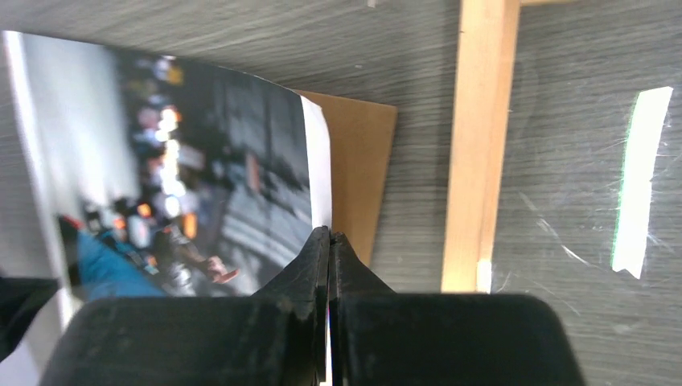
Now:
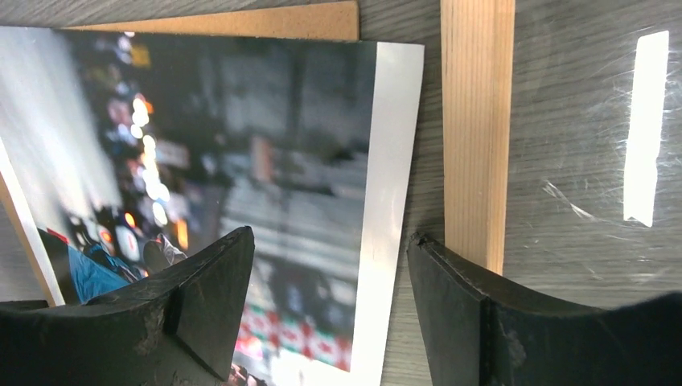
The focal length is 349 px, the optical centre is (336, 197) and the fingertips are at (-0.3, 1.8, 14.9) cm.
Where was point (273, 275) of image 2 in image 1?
[260, 269]
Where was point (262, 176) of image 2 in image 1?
[253, 186]
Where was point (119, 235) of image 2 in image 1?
[131, 223]
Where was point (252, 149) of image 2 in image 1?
[246, 163]
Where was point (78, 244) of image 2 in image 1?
[90, 230]
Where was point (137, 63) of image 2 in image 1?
[172, 81]
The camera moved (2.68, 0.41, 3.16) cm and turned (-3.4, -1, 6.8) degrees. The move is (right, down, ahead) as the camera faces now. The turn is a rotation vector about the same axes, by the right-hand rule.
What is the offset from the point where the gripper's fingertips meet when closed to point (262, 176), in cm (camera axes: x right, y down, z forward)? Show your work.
Same point in image 1: (253, 186)
Lens distortion: small
With the camera's turn undone = (253, 186) rotated by (3.4, 1, -6.8) degrees = (257, 175)
Shift in x = 257 - 262 = -5 px, too small to triangulate
Depth by eye ~ 16.7 cm
Right of the camera = (x - centre x) * depth / focal length = (262 - 336) * 16.7 / 349 = -3.5 cm
Down from the camera = (y - centre y) * depth / focal length = (176 - 197) * 16.7 / 349 = -1.0 cm
From the fingertips = (right, down, depth) - fingertips = (-3.5, -1.0, 16.7) - (-0.3, 1.8, 14.9) = (-3.2, -2.8, 1.8) cm
Between the fingers? no
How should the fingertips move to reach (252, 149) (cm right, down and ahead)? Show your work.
Same point in image 1: (246, 163)
Lens distortion: small
With the camera's turn undone = (246, 163) rotated by (3.4, 1, -6.8) degrees = (247, 153)
Shift in x = 247 - 252 = -5 px, too small to triangulate
Depth by eye ~ 16.4 cm
Right of the camera = (x - centre x) * depth / focal length = (252 - 336) * 16.4 / 349 = -3.9 cm
Down from the camera = (y - centre y) * depth / focal length = (149 - 197) * 16.4 / 349 = -2.3 cm
From the fingertips = (right, down, depth) - fingertips = (-3.9, -2.3, 16.4) - (-0.3, 1.8, 14.9) = (-3.6, -4.1, 1.5) cm
Between the fingers? no
